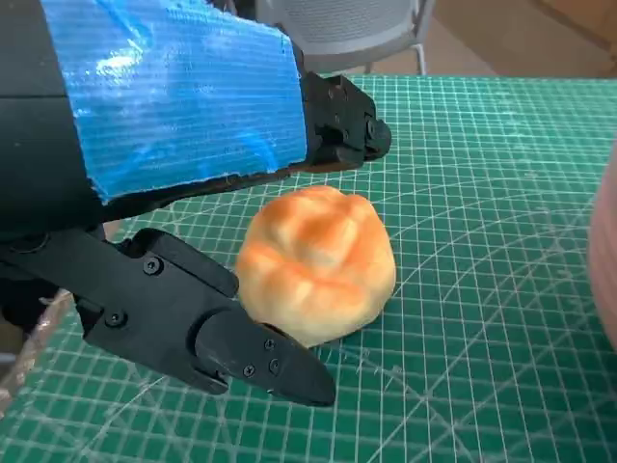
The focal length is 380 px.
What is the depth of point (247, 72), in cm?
7.0
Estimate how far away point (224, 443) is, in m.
0.155
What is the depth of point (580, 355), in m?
0.170
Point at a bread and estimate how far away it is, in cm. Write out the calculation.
Position in the image: (315, 269)
Opposite edges: (289, 193), (337, 336)
Apparent size = √((337 − 289)² + (336 − 193)²) = 151 px
True size ≈ 6.9 cm
Distance = focal length × true size ÷ apparent size = 380 × 6.9 ÷ 151 = 17.4 cm
